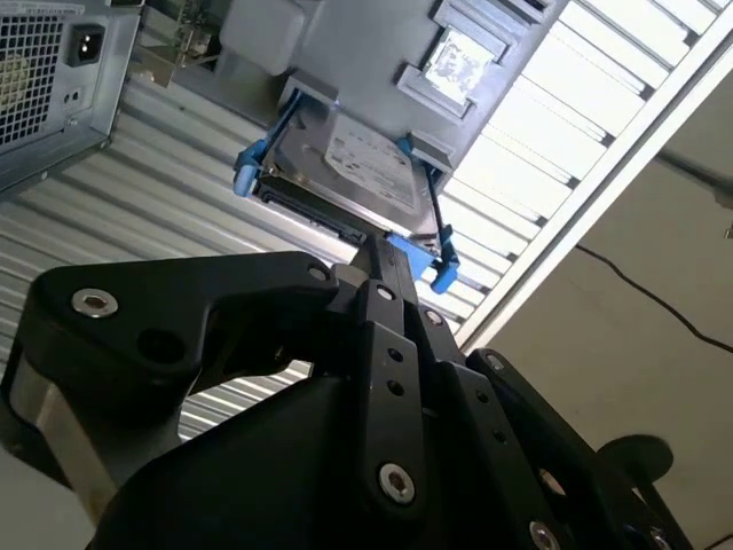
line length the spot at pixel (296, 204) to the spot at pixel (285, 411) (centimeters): 15.0
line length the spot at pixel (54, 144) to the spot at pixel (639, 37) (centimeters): 40.0
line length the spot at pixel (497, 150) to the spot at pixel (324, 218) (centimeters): 19.5
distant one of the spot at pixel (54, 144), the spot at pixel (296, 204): spot at pixel (54, 144)
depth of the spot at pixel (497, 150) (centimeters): 35.2
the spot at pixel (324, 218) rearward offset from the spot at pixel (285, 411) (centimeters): 14.2
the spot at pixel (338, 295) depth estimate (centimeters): 11.8
